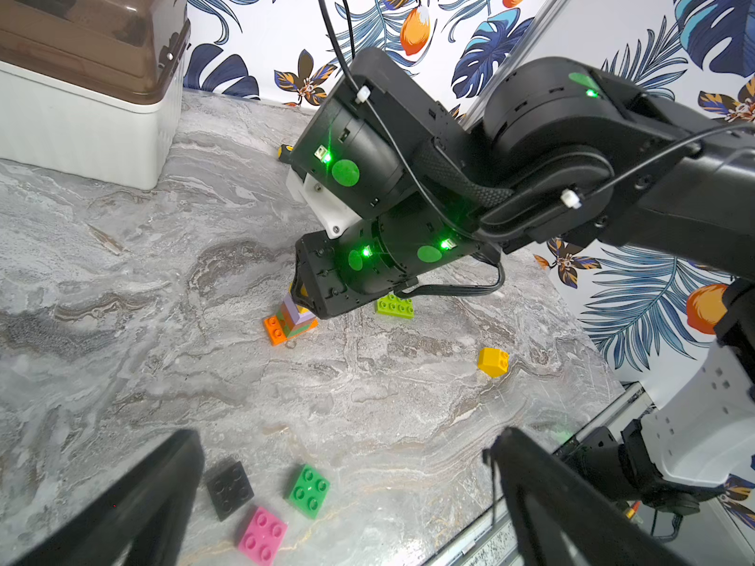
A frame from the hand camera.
> Determine how far the end effector tips are from the pink brick at (264,535).
a) 45 cm
b) 26 cm
b
> What lateral correction lines the TCP up with the green brick at (311,488)?
a) left by 4 cm
b) right by 4 cm
a
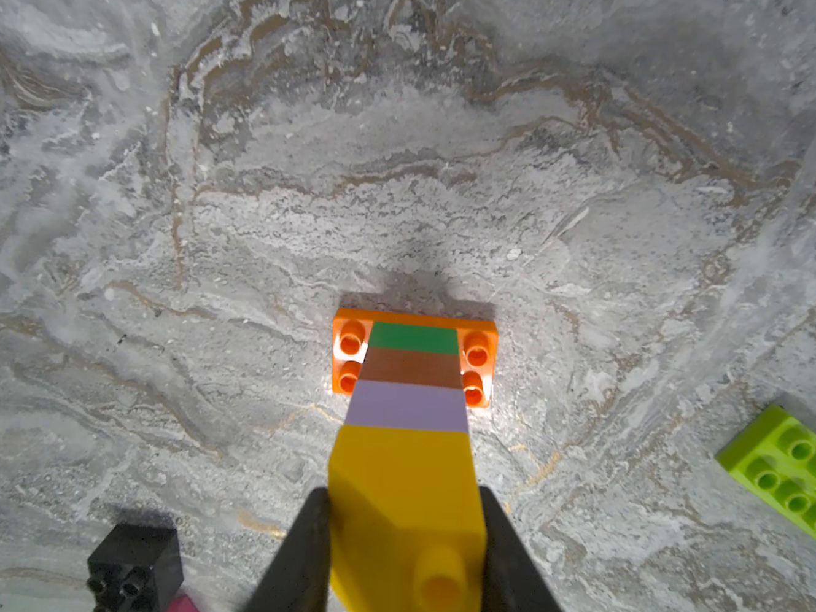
> Determine how far the end effector tips are from the green square brick at (776,458).
a) 8 cm
b) 71 cm
c) 34 cm
d) 16 cm
d
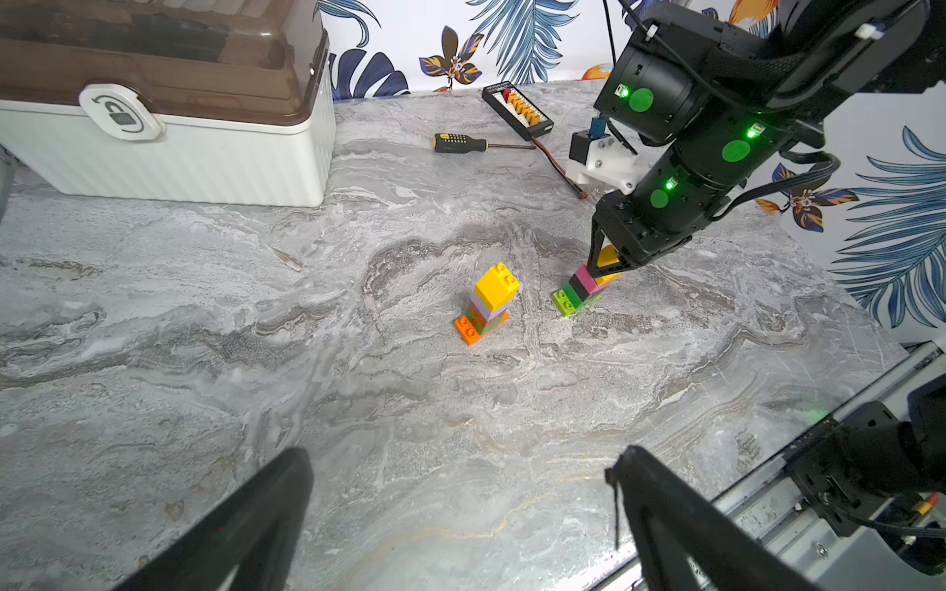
> Determine how far the end effector tips are from the yellow top brick at (497,288).
a) 25 cm
b) 50 cm
a
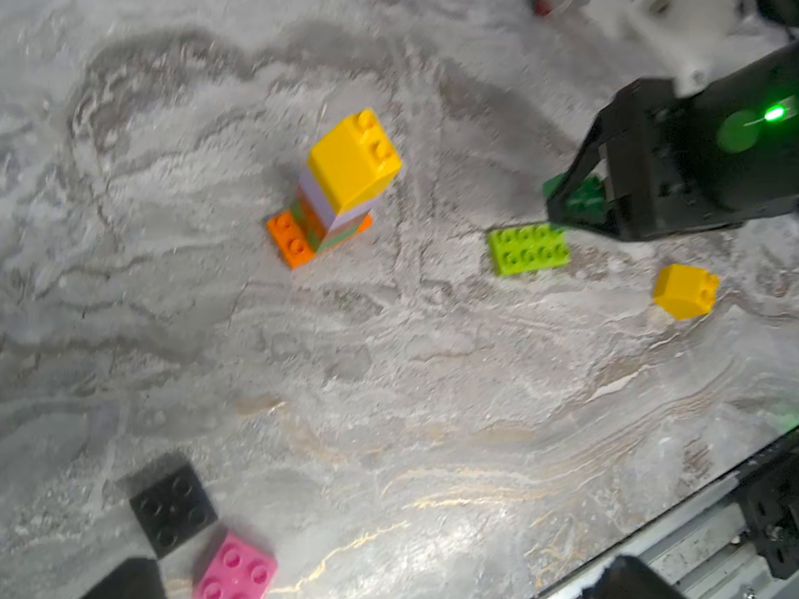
> Determine how far the end effector tips are from the green brick at (528,249).
a) 47 cm
b) 30 cm
b
